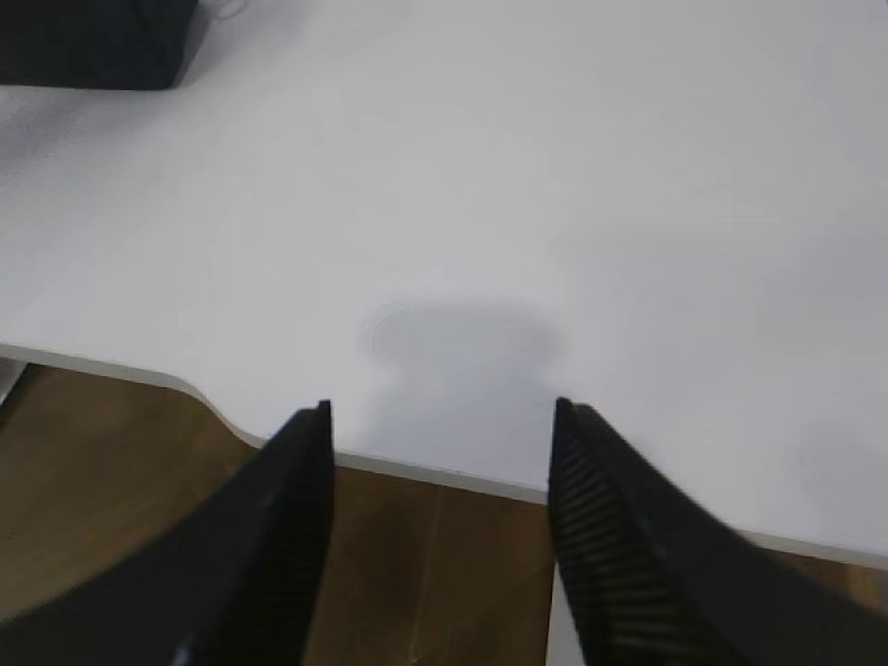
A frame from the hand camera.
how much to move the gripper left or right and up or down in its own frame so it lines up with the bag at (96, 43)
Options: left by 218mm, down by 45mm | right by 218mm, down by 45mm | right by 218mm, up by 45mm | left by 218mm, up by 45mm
left by 218mm, up by 45mm
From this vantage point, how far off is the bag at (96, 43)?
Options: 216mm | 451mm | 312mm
451mm
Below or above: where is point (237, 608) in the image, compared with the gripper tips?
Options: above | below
below
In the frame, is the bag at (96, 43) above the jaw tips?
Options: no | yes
yes
